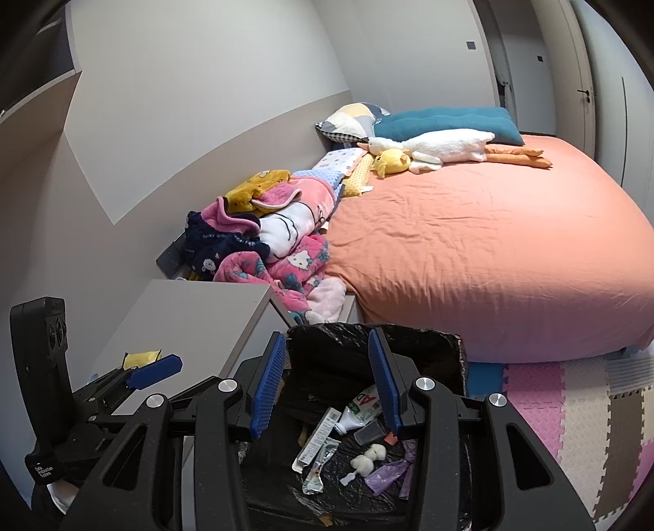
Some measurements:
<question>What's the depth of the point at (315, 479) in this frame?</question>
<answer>Approximately 383 mm.</answer>
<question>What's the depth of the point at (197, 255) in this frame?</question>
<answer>Approximately 668 mm.</answer>
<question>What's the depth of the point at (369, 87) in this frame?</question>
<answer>Approximately 2060 mm.</answer>
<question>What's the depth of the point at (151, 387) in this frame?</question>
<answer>Approximately 328 mm.</answer>
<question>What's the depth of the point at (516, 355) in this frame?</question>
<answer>Approximately 671 mm.</answer>
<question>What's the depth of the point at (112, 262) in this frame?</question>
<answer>Approximately 512 mm.</answer>
